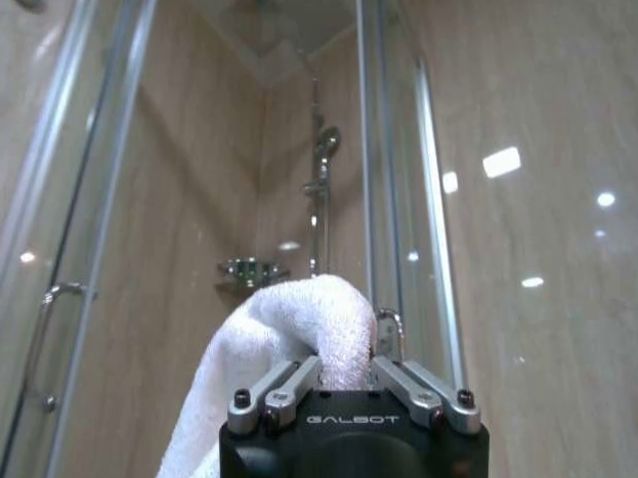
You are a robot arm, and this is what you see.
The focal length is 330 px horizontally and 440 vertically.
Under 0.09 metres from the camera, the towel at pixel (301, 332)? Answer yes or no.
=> no
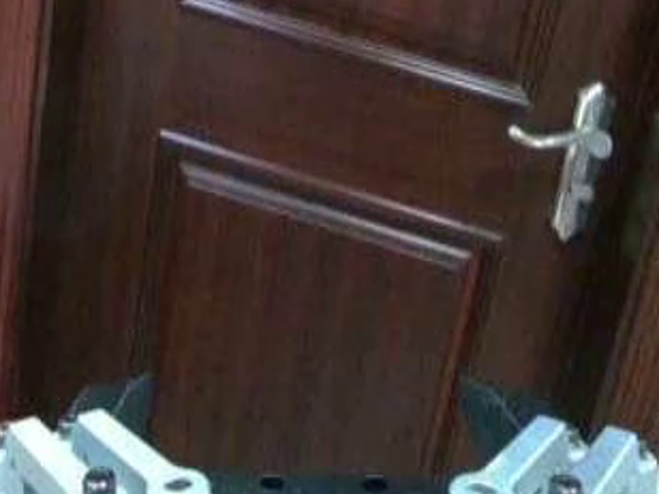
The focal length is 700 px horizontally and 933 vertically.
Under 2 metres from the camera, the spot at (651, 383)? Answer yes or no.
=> yes
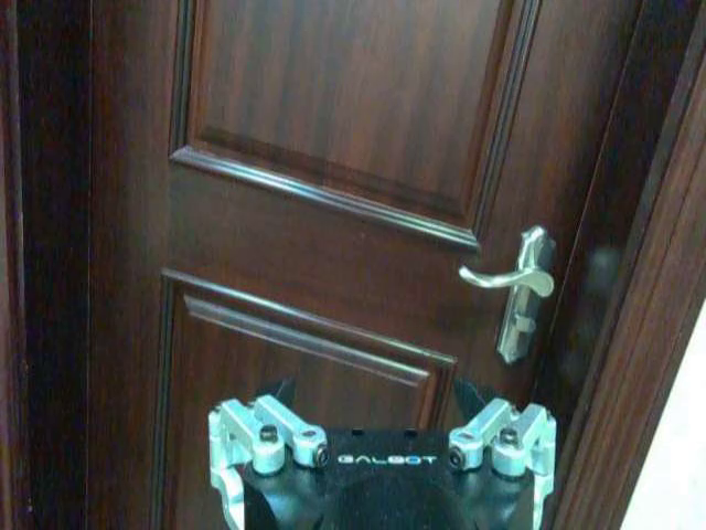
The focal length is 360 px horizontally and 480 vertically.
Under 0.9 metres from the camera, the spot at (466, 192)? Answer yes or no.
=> yes
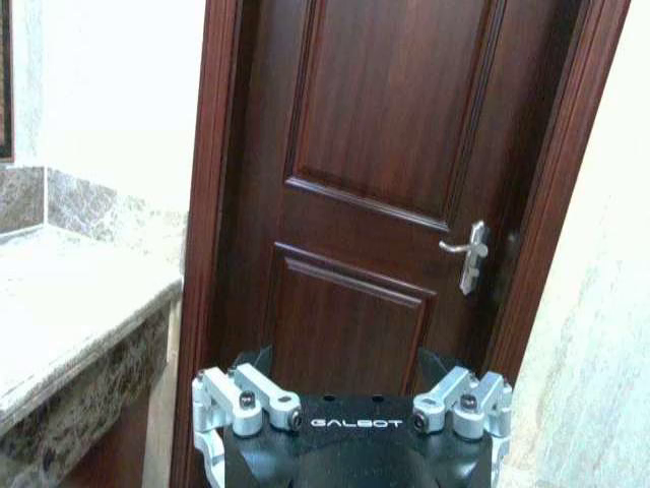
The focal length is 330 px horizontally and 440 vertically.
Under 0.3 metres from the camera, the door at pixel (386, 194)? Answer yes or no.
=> no
